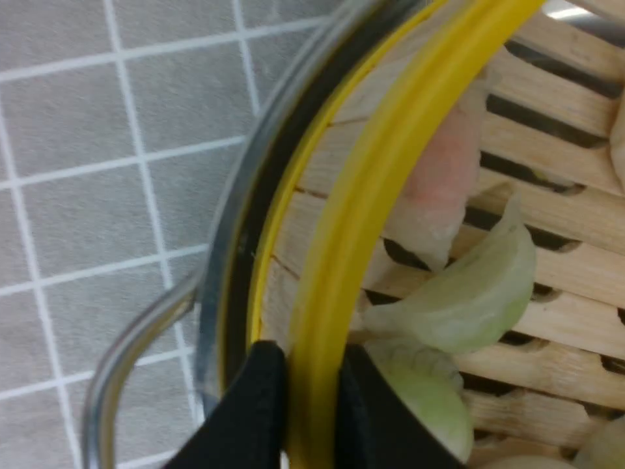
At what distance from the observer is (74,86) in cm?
21.7

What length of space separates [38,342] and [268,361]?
0.149 m

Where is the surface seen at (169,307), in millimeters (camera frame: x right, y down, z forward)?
(-55, 28, 225)

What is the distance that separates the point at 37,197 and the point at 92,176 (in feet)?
0.069

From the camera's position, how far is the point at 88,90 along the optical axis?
218 millimetres

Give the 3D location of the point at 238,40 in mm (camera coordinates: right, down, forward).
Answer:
(-28, -75, 226)

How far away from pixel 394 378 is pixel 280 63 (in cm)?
14.0

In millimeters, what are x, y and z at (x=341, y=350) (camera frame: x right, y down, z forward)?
(5, 19, 98)

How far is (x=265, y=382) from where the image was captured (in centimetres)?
9.6

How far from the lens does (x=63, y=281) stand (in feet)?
0.717

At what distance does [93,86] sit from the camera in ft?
0.714

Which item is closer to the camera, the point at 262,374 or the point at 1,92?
the point at 262,374

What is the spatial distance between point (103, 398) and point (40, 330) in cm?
3.5

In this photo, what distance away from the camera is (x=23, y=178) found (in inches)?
8.46

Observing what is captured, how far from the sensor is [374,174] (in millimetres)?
94

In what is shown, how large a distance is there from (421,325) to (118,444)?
14.5 centimetres

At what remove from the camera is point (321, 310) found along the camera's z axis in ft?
0.316

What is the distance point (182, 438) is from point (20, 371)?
66 millimetres

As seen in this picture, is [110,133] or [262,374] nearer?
[262,374]

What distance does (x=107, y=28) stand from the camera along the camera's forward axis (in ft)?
0.715

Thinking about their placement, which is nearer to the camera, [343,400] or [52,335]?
[343,400]
